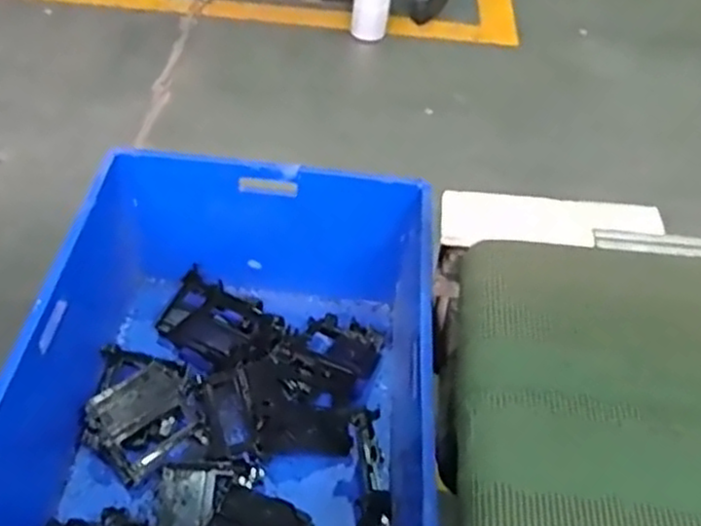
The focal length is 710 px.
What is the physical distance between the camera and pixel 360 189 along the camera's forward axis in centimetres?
131.9

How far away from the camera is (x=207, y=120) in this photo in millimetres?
2541

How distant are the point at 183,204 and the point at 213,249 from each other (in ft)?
0.40

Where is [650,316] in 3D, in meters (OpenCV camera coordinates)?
(0.377, 0.069, 0.924)

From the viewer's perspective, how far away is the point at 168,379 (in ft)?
4.10

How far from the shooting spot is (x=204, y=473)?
3.831 feet

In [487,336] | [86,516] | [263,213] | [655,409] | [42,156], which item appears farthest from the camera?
[42,156]

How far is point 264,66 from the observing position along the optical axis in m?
2.72

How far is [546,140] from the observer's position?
265.8 cm

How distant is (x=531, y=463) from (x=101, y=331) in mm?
829

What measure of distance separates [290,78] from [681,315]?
2044 millimetres

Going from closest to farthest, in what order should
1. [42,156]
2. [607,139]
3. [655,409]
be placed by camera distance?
[655,409], [42,156], [607,139]

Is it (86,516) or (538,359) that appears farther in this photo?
(86,516)

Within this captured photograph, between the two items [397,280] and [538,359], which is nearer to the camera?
[538,359]

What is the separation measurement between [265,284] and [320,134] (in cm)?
121.1

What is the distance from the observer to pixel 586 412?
0.82 m

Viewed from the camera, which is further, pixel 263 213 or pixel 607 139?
pixel 607 139

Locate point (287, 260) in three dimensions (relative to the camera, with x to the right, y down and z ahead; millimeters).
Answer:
(-132, -4, 1456)

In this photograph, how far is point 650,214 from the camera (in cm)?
108.5

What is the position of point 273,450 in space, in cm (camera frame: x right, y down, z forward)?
(-13.7, 33.0, 121.8)

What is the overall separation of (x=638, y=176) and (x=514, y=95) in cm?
58.5

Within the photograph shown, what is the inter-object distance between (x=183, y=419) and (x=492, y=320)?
61.1cm

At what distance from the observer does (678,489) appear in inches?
28.99
